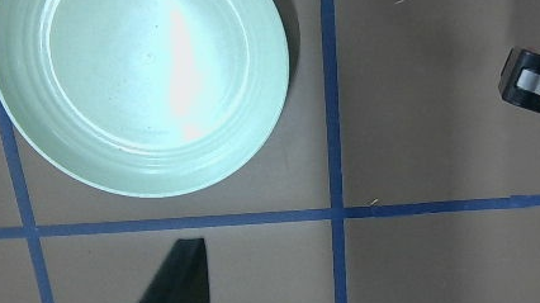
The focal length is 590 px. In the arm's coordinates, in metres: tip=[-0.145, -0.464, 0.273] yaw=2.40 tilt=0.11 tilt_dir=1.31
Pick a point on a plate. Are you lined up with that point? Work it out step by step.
Plate: pixel (138, 61)
Where the gripper would land: (345, 42)
Error right in the image ≈ -0.146 m
Error up in the image ≈ -0.009 m
Image right, in the arm's axes = (cos(yaw), sin(yaw)) = (cos(2.40), sin(2.40)) = (-0.737, 0.675)
Image up, in the arm's axes = (-sin(yaw), cos(yaw)) = (-0.675, -0.737)
Move = error right × image right + error up × image up = -0.146 × (-0.737, 0.675) + (-0.009) × (-0.675, -0.737) = (0.114, -0.092) m
Goal = tip + move = (-0.145, -0.464) + (0.114, -0.092) = (-0.031, -0.556) m
Length of the move = √(0.114² + (-0.092)²) = 0.146 m
Lined up (within 0.02 m)? 0.146 ≥ 0.02, so no
